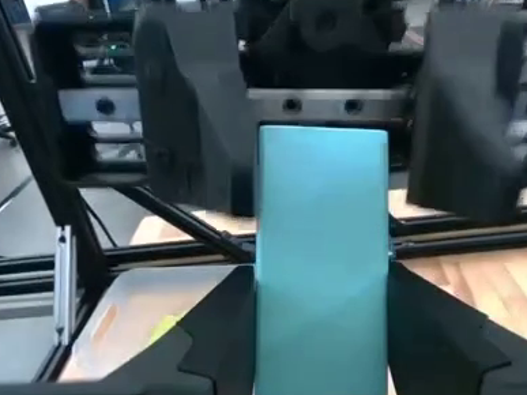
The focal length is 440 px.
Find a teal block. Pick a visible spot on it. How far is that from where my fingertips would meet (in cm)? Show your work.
Where the fingertips would meet: pixel (322, 283), depth ~ 10.9 cm
Teal block: pixel (323, 179), depth ~ 9.4 cm
Forward = object depth - fingertip depth = 9.4 - 10.9 = -1.5 cm
Right of the fingertips ~ -0.1 cm
Down from the fingertips ~ -2.5 cm
Total distance = sqrt(forward**2 + right**2 + down**2) = sqrt((-1.5)**2 + (-0.1)**2 + (-2.5)**2) = 2.9 cm
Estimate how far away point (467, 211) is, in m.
0.113
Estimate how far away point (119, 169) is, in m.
0.152
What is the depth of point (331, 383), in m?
0.092
